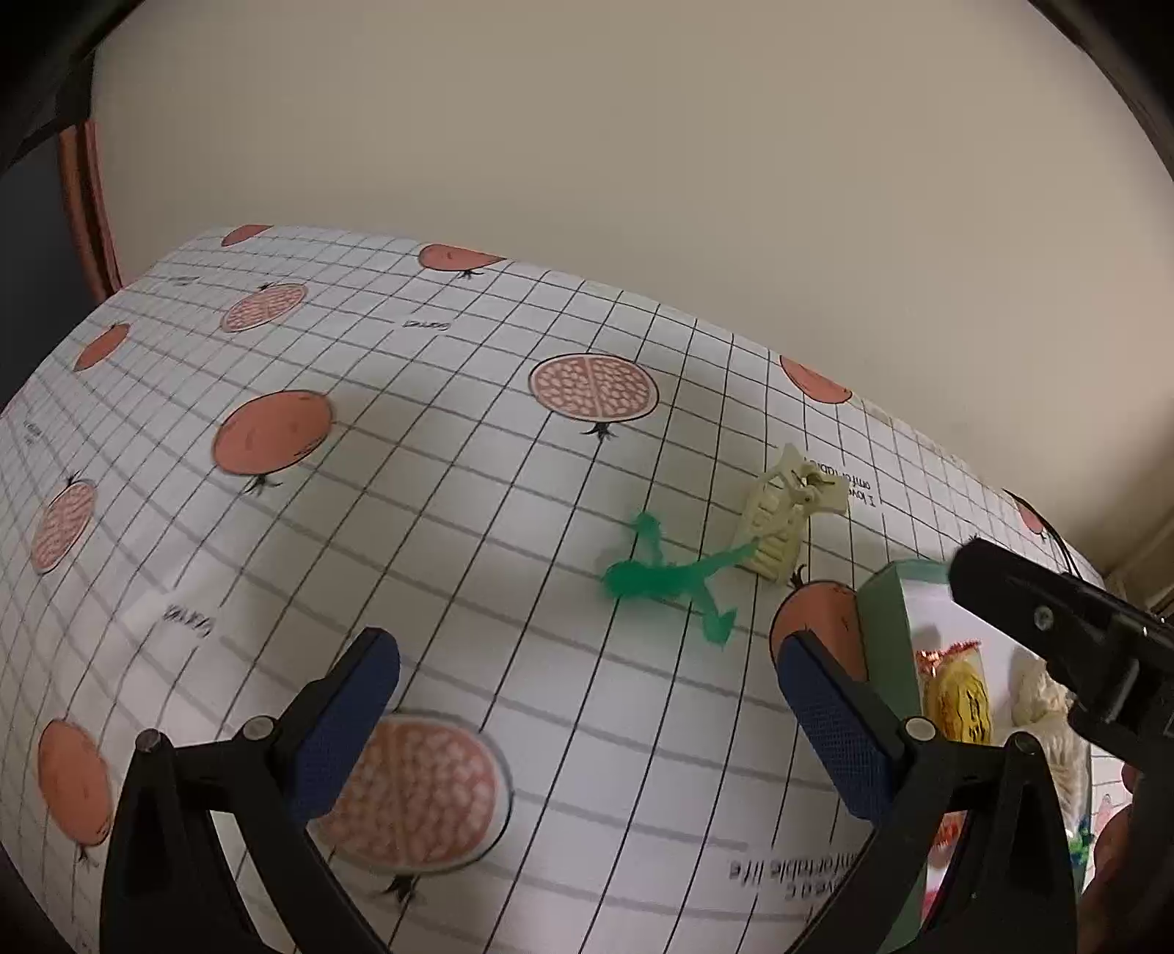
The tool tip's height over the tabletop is 0.03 meters.
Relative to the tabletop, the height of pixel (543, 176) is 0.06 meters.
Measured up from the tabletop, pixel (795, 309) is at 0.02 meters.
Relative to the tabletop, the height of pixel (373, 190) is 0.03 meters.
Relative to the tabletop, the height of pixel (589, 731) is 0.00 meters.
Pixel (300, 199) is 0.02 meters above the tabletop.
